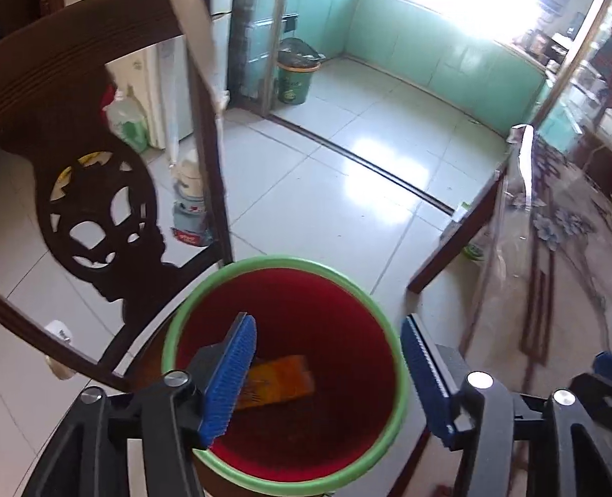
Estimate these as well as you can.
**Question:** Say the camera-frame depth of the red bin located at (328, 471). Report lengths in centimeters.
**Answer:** Approx. 22.2 centimeters.

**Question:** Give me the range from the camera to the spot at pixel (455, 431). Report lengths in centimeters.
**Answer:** Approx. 5.9 centimeters.

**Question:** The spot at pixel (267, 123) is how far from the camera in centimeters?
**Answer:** Approx. 160.3 centimeters.

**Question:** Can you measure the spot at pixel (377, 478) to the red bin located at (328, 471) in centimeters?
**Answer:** Approx. 71.2 centimeters.

